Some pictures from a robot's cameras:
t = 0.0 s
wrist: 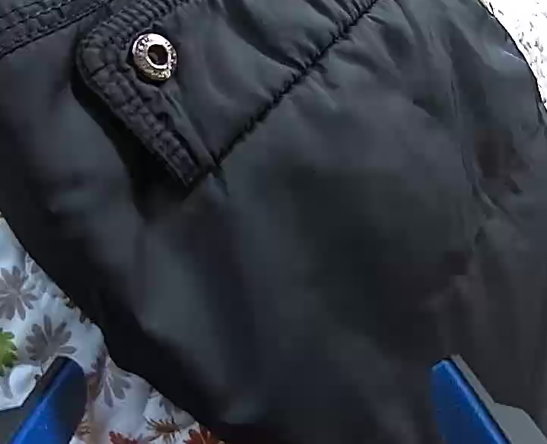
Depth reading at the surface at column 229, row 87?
The distance from the camera to the surface at column 229, row 87 comes out to 146 mm.
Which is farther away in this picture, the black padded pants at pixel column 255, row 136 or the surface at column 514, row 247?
Comparing the surface at column 514, row 247 and the black padded pants at pixel column 255, row 136, the more distant object is the surface at column 514, row 247.
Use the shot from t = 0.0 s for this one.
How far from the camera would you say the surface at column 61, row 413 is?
The surface at column 61, row 413 appears at a camera distance of 95 mm.
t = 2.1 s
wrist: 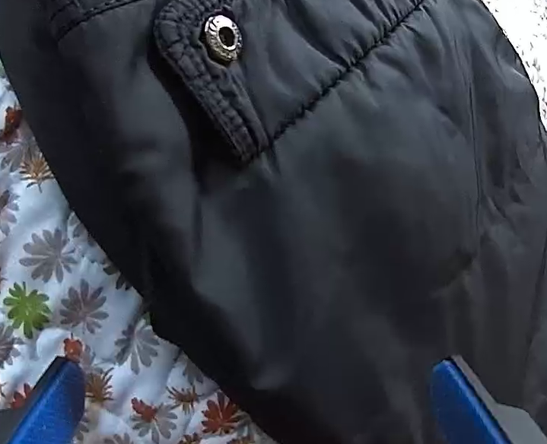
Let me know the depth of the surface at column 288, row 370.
Along the camera's viewing axis, the surface at column 288, row 370 is 147 mm out.
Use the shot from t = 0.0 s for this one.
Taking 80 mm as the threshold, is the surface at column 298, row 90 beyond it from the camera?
yes
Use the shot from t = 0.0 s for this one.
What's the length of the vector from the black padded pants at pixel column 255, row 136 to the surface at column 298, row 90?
In the real scene, the black padded pants at pixel column 255, row 136 and the surface at column 298, row 90 are separated by 25 mm, point to point.
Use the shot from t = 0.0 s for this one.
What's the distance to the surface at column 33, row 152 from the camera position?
Along the camera's viewing axis, the surface at column 33, row 152 is 112 mm out.
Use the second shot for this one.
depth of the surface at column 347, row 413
From where the picture was taken, the surface at column 347, row 413 is about 158 mm away.
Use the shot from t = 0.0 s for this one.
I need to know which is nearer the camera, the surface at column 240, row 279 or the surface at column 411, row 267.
In the depth comparison of the surface at column 240, row 279 and the surface at column 411, row 267, the closer one is the surface at column 240, row 279.
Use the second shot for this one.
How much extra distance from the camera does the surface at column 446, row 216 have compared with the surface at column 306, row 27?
The surface at column 446, row 216 sits deeper in the scene than the surface at column 306, row 27, by 30 mm.
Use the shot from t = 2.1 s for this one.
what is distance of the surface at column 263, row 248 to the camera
From where the picture was taken, the surface at column 263, row 248 is about 147 mm away.
